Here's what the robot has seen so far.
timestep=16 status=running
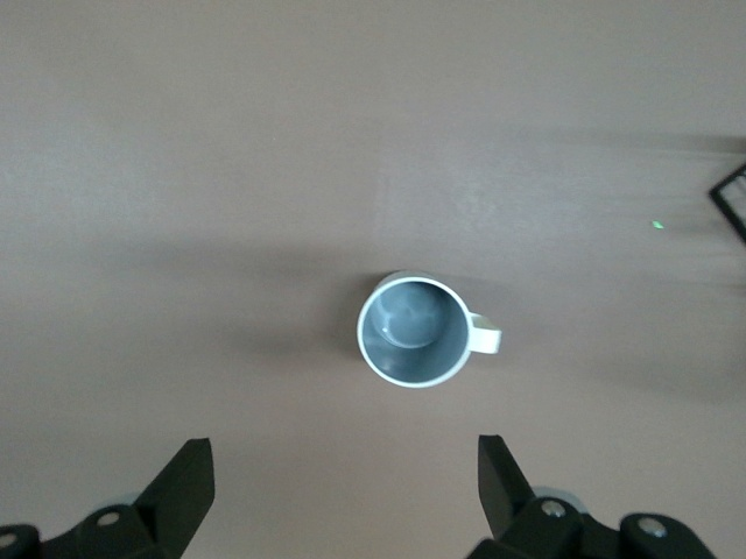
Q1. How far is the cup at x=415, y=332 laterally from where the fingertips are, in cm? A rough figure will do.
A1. 5 cm right

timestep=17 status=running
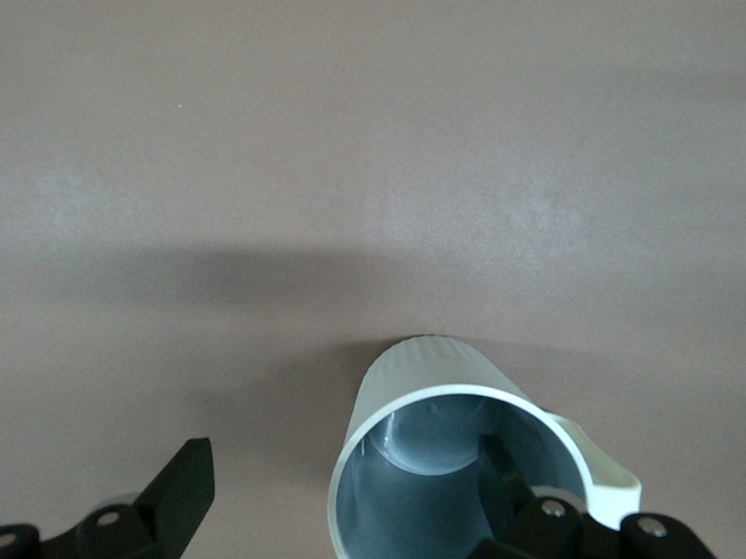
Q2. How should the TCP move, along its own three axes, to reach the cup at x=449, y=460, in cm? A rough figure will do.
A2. 5 cm right, then 4 cm down, then 6 cm forward

